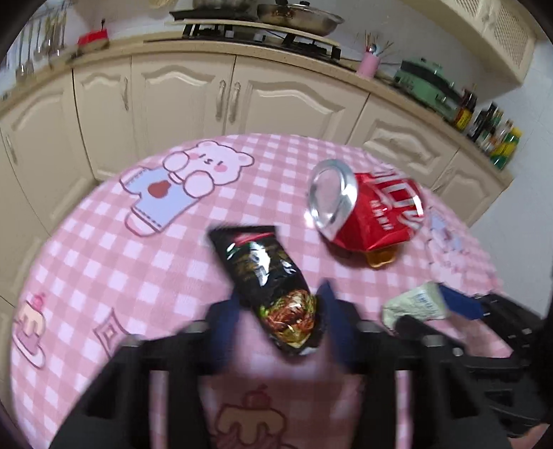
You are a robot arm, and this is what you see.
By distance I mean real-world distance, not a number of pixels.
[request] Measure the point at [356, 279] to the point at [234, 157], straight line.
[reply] Measured in 3D, the distance from the point at [356, 279] to the point at [234, 157] is 162 mm.
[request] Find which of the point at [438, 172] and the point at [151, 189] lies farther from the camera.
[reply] Of the point at [438, 172] and the point at [151, 189], the camera is farther from the point at [438, 172].
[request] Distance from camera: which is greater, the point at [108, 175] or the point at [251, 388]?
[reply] Between the point at [108, 175] and the point at [251, 388], the object deeper in the scene is the point at [108, 175].
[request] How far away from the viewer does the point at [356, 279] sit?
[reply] Relative to the camera, the point at [356, 279] sits at a depth of 150 mm.
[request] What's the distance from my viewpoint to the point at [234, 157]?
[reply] Measured from the camera, the point at [234, 157] is 213 mm away.
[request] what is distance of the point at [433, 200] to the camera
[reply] The camera's distance to the point at [433, 200] comes out to 273 mm.
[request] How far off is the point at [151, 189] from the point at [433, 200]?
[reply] The 3D distance between the point at [433, 200] and the point at [151, 189] comes to 364 mm.
